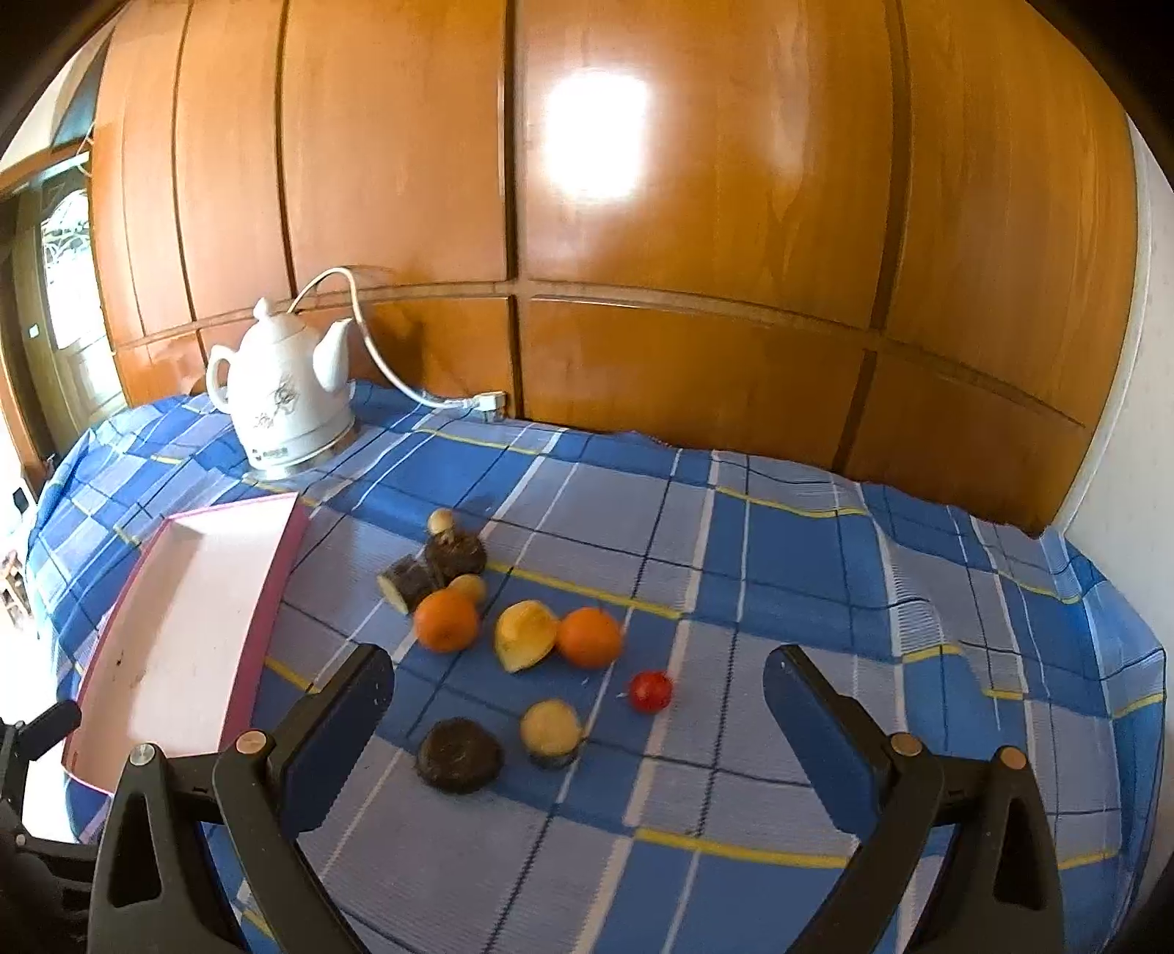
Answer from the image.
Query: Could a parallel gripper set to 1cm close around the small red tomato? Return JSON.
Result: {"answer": false}
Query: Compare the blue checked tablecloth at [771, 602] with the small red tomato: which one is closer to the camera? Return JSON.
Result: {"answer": "small red tomato"}
